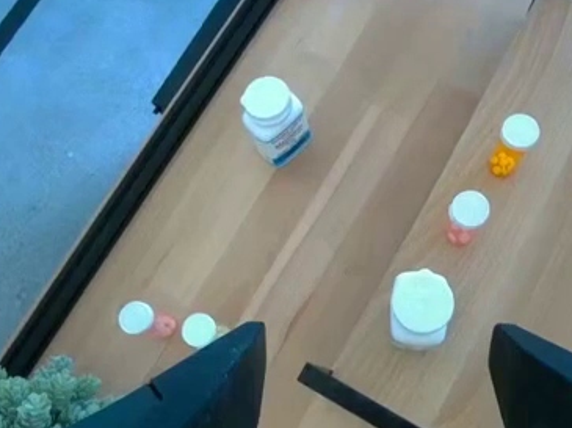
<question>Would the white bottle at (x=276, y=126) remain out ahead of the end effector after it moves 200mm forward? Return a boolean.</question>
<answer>True</answer>
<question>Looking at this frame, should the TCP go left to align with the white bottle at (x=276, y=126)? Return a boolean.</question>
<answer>True</answer>
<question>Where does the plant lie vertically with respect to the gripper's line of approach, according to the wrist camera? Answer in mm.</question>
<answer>151 down</answer>
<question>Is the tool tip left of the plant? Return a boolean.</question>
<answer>False</answer>
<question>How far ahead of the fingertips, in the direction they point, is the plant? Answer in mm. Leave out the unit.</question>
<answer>189</answer>
